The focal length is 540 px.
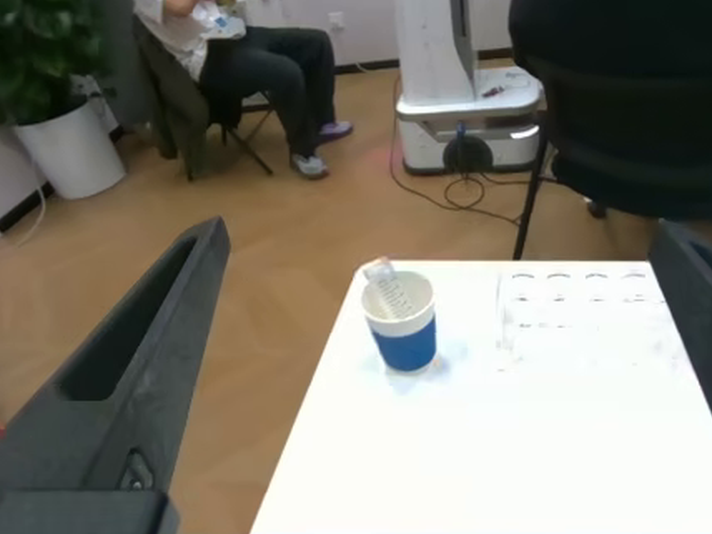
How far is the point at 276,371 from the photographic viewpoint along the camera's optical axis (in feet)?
5.209

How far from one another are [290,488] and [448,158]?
1.819 meters

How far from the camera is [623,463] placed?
0.445 m

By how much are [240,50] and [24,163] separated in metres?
1.297

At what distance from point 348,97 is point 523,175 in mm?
1340

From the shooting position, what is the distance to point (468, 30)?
1.919 m

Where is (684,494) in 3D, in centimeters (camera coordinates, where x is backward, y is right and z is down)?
(-41.4, 26.5, 18.4)

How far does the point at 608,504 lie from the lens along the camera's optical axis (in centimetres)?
42.3

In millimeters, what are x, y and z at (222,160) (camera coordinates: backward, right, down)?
(-2749, -667, -538)

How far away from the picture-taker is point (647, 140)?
1.066 meters

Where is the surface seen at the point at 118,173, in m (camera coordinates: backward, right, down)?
(-2.797, -1.192, -0.474)

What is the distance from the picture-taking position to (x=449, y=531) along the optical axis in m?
0.437

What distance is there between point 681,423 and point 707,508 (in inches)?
3.02

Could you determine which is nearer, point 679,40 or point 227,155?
point 679,40

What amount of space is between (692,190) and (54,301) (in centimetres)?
211.8

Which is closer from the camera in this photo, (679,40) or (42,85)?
(679,40)

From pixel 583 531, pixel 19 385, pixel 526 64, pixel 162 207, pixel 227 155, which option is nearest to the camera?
pixel 583 531

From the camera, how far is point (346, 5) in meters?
3.225

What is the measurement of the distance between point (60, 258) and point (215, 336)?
39.59 inches

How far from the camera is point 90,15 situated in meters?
2.420

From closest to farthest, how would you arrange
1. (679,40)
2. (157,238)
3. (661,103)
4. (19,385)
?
(679,40)
(661,103)
(19,385)
(157,238)

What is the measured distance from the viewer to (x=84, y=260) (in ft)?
7.486
